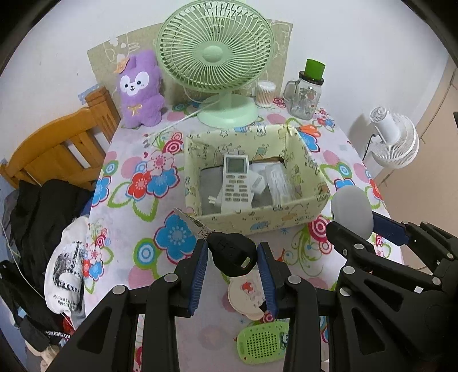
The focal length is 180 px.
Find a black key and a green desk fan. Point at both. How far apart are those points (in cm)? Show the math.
Black key: at (232, 254), depth ≈ 11.9 cm
Green desk fan: at (215, 57), depth ≈ 22.6 cm
Offset across the image ≈ 28.2 cm
Depth offset = 22.6 − 11.9 = 10.7 cm
Distance = √(offset across the image² + depth offset²) = √(28.2² + 10.7²) = 30.2 cm
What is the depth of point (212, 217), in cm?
20.4
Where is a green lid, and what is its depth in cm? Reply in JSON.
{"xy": [315, 69], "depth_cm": 32.1}
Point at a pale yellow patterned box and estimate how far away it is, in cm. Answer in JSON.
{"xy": [257, 220], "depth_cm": 22.7}
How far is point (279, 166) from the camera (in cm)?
36.0
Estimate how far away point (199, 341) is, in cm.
20.5
